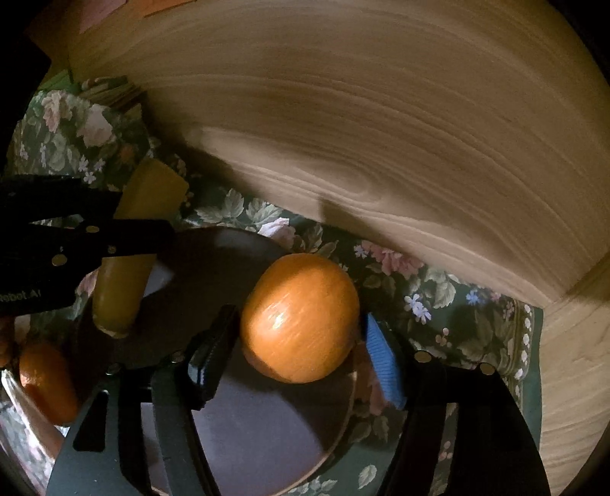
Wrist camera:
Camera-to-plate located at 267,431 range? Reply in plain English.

The camera is 106 mm from the plate located at 267,431.

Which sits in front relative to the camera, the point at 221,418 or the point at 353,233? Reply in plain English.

I'd say the point at 221,418.

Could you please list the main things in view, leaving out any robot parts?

Round orange objects, a yellow object, a dark plate, floral cloth and a wooden surface.

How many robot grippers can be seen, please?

Two grippers.

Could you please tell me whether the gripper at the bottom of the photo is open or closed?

It is partly open, with its fingers on either side of a round orange object.

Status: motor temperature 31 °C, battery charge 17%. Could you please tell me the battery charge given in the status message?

The battery charge is 17%.

